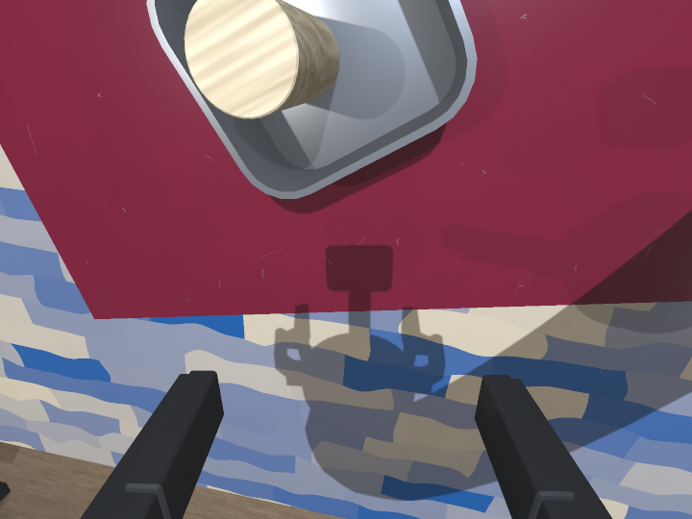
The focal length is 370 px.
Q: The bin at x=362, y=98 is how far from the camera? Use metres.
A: Depth: 0.204 m.
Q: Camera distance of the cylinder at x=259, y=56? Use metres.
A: Close to 0.129 m.
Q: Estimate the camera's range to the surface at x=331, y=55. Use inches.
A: It's about 6.9 in away.
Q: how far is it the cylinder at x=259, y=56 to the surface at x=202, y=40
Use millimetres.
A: About 21 mm, straight-line.
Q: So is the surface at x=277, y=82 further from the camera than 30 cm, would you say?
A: nope
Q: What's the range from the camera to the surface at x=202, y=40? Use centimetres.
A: I'd estimate 13.0 cm.
